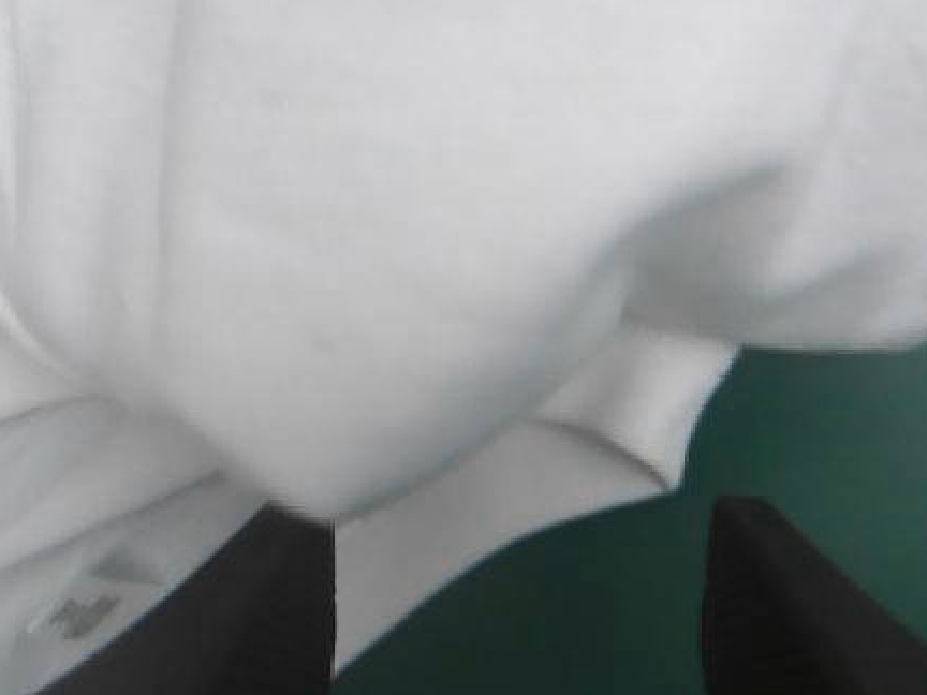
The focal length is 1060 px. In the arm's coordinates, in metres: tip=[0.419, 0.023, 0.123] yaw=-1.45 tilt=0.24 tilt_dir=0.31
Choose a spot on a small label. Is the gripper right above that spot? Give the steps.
Small label: pixel (82, 610)
Where the gripper would land: (528, 476)
Offset right in the image ≈ -0.064 m
Offset up in the image ≈ -0.018 m
Image right, in the arm's axes = (cos(yaw), sin(yaw)) = (cos(-1.45), sin(-1.45)) = (0.121, -0.993)
Image up, in the arm's axes = (-sin(yaw), cos(yaw)) = (0.993, 0.121)
Move = offset right · image right + offset up · image up = -0.064 · (0.121, -0.993) + (-0.018) · (0.993, 0.121) = (-0.026, 0.061) m
Goal = tip + move = (0.419, 0.023) + (-0.026, 0.061) = (0.393, 0.084) m
Distance to move = √((-0.026)² + 0.061²) = 0.066 m
Lined up (within 0.02 m)? 0.066 ≥ 0.02, so no
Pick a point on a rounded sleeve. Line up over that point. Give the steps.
Rounded sleeve: pixel (898, 127)
Where the gripper would land: (528, 476)
Offset right in the image ≈ 0.039 m
Offset up in the image ≈ 0.052 m
Image right, in the arm's axes = (cos(yaw), sin(yaw)) = (cos(-1.45), sin(-1.45)) = (0.121, -0.993)
Image up, in the arm's axes = (-sin(yaw), cos(yaw)) = (0.993, 0.121)
Move = offset right · image right + offset up · image up = 0.039 · (0.121, -0.993) + 0.052 · (0.993, 0.121) = (0.056, -0.032) m
Goal = tip + move = (0.419, 0.023) + (0.056, -0.032) = (0.475, -0.009) m
Distance to move = √(0.056² + (-0.032)²) = 0.064 m
Lined up before the move (within 0.02 m)? 0.064 ≥ 0.02, so no
